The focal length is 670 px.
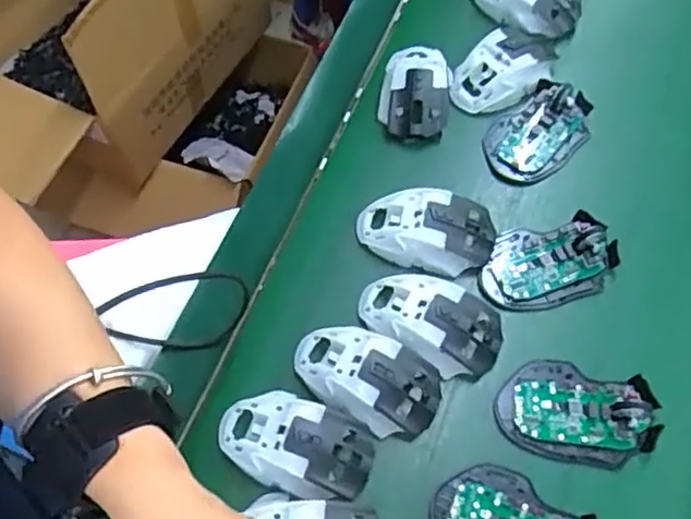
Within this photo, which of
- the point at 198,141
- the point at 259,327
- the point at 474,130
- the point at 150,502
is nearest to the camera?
the point at 150,502

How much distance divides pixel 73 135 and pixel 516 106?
76.1cm

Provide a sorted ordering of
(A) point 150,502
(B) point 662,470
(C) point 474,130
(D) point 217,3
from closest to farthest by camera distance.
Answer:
1. (A) point 150,502
2. (B) point 662,470
3. (C) point 474,130
4. (D) point 217,3

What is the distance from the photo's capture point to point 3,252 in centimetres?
29.9

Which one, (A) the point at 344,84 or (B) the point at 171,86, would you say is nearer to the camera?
(A) the point at 344,84

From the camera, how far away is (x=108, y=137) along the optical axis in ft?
3.76

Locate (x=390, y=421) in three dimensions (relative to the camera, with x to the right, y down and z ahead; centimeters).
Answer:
(3.4, 12.3, 51.1)

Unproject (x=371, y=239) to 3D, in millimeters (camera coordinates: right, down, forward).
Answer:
(22, -17, 572)

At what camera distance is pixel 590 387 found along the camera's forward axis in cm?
51.1

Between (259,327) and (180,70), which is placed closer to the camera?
(259,327)

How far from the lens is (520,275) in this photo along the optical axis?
22.03 inches

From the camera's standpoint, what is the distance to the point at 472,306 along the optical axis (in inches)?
20.84

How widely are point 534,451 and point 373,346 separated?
142mm

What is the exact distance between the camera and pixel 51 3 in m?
1.28

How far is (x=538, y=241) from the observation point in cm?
57.0

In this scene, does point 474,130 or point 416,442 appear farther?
point 474,130

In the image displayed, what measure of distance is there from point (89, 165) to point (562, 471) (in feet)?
3.30

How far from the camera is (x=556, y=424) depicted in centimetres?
50.0

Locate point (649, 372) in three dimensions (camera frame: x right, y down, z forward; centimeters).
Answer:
(24.3, 9.0, 53.7)

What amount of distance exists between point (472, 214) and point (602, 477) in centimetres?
22.7

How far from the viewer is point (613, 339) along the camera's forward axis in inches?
21.72

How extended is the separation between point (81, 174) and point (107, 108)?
184mm

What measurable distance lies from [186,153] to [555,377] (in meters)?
1.01
